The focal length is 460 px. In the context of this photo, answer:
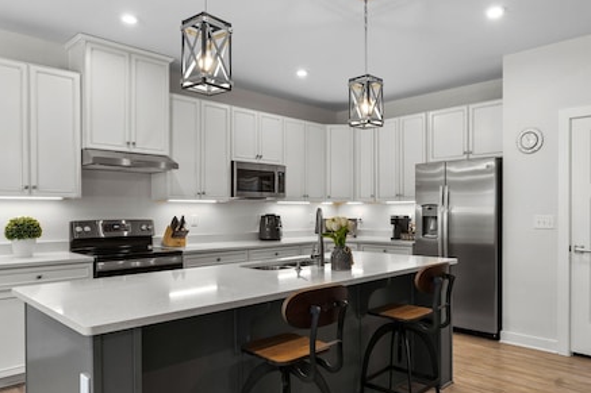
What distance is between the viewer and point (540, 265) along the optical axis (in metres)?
4.07

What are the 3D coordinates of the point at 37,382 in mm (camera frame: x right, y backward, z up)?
(-1152, -2082, -838)

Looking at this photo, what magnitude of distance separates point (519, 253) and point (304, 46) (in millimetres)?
2798

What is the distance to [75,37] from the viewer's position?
159 inches

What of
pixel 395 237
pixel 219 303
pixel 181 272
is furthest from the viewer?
pixel 395 237

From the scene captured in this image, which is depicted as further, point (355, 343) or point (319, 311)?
point (355, 343)

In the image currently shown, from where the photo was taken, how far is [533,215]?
413cm

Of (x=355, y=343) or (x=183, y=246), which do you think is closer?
(x=355, y=343)

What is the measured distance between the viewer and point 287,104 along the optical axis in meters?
6.21

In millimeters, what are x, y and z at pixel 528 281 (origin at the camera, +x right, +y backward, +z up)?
(2186, -4143, -801)

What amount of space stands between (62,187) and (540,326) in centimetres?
436

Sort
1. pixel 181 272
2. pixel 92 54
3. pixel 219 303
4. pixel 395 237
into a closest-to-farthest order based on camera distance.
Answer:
pixel 219 303 → pixel 181 272 → pixel 92 54 → pixel 395 237

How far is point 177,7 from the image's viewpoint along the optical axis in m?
3.47

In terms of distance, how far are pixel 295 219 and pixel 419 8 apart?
11.1ft

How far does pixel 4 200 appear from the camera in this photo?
3.90 m

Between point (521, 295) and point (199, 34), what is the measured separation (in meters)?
3.70

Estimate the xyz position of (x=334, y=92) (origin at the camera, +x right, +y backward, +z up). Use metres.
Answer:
(0.50, -5.79, 1.31)

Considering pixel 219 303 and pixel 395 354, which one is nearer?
pixel 219 303

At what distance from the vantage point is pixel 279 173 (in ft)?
18.0

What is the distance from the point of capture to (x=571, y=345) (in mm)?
3840

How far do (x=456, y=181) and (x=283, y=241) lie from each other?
2.15 meters

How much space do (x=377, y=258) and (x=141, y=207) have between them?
2.53m

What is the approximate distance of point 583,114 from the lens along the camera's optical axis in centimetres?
380
